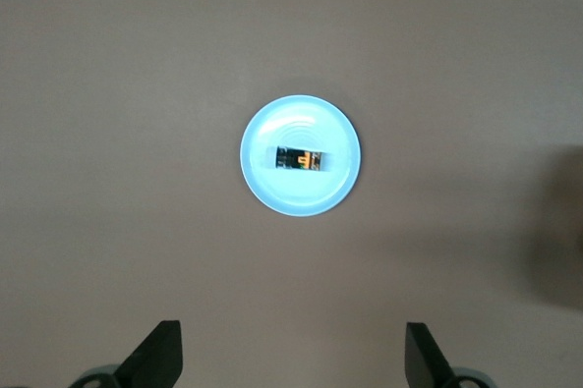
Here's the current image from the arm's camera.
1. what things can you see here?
a light blue plate, a small black and orange cylinder that looks like a battery, a plain greyish surface and two dark gripper fingers.
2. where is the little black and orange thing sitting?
on the blue plate
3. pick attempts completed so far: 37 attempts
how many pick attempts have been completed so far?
37 attempts have been completed so far.
4. Can you tell me the distance from the gripper's fingers to the point seen at x=300, y=160? I need it in m. Just the number.
0.435
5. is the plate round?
yes, it's round
